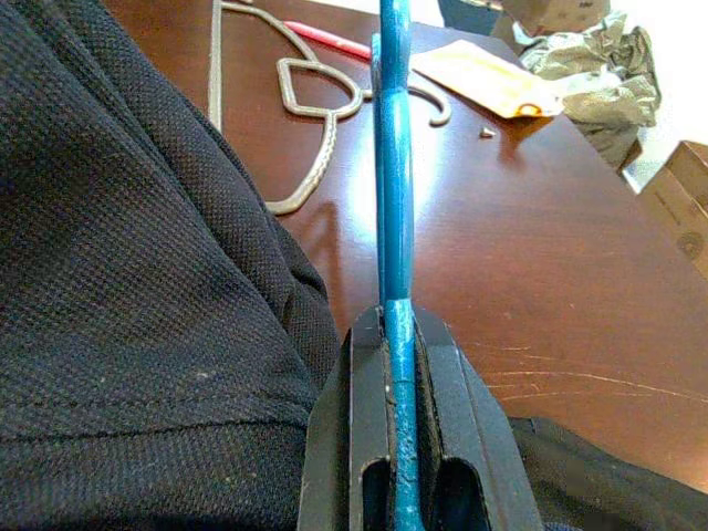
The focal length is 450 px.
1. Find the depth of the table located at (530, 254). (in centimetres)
28 centimetres.
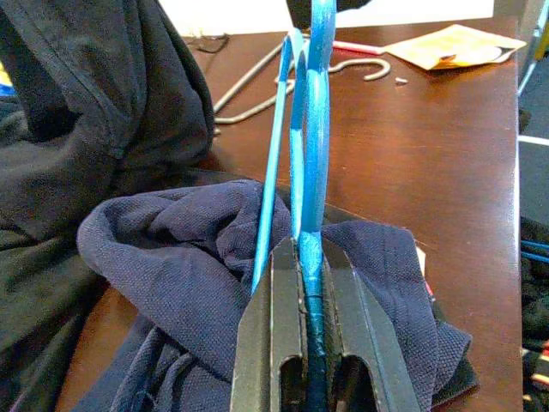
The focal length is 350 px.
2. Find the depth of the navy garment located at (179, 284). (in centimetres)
15 centimetres.
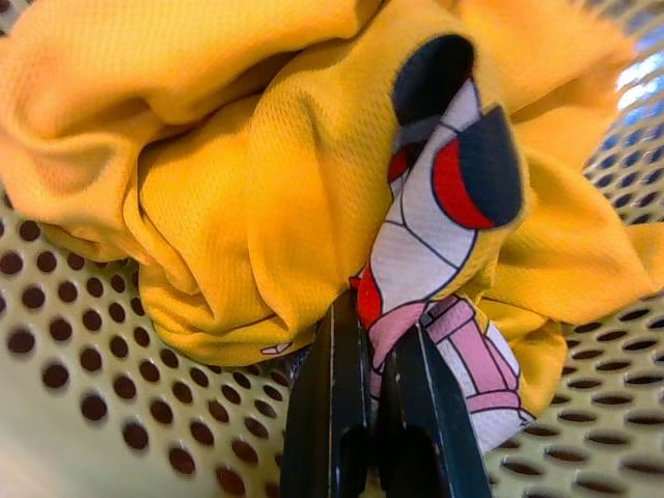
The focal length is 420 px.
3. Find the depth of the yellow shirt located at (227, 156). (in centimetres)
9 centimetres.
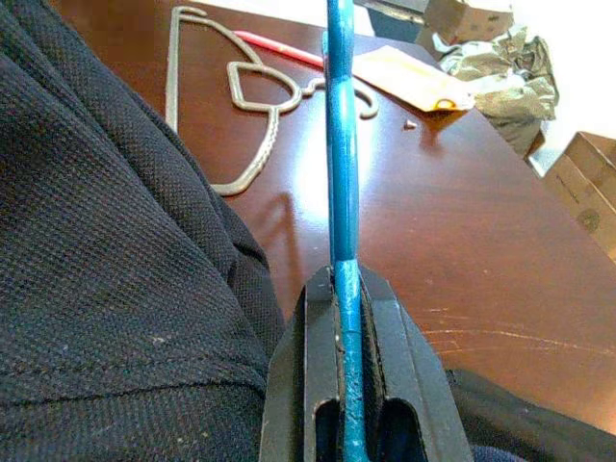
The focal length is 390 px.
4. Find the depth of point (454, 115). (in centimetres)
44 centimetres.
